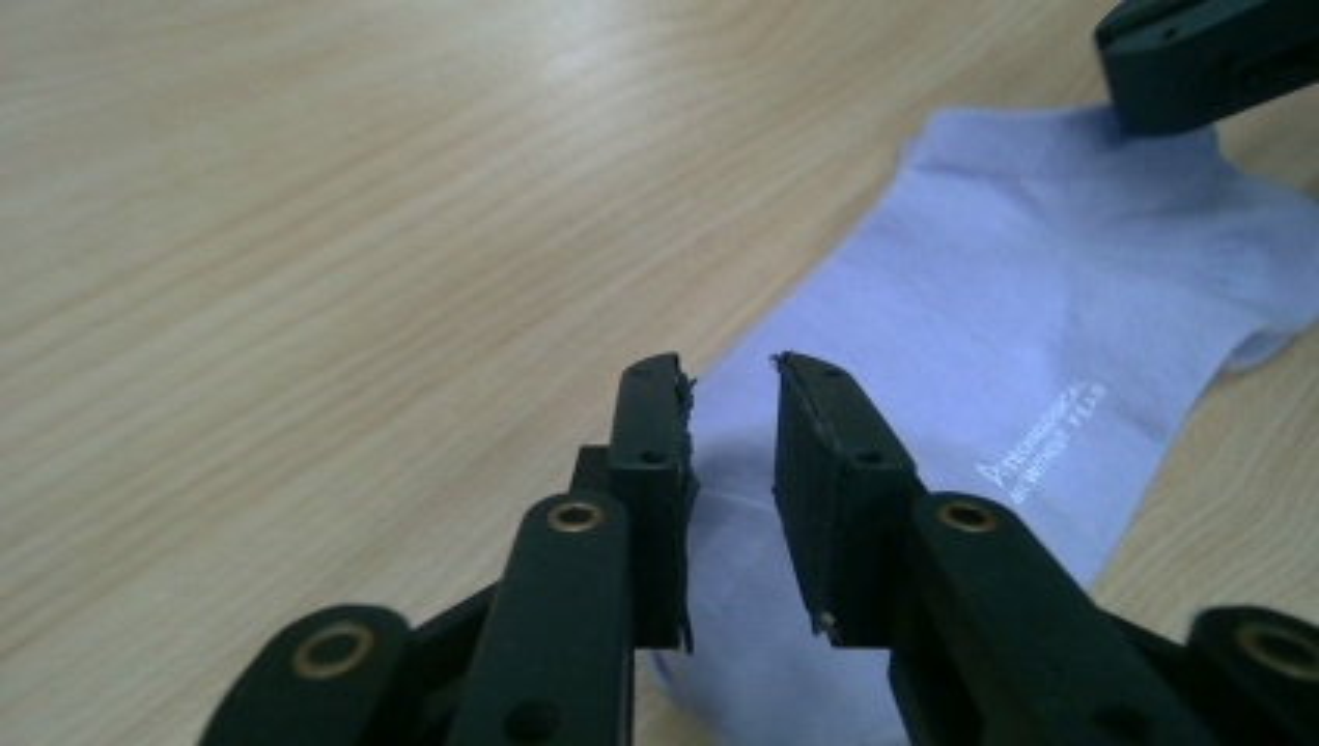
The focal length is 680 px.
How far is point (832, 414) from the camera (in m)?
0.084
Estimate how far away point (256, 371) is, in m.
0.153
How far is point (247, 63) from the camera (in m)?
0.205
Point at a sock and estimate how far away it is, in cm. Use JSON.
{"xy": [1074, 268], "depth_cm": 16.2}
